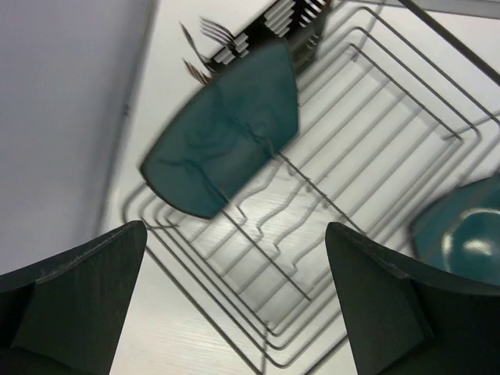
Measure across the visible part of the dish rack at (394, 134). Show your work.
Real size ≈ 44.5 cm
Opposite edges: (200, 312), (476, 56)
Apparent size = √((476 - 200)² + (312 - 56)²) = 376 px
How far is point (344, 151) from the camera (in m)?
0.427
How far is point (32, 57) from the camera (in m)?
0.288
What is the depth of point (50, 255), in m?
0.359
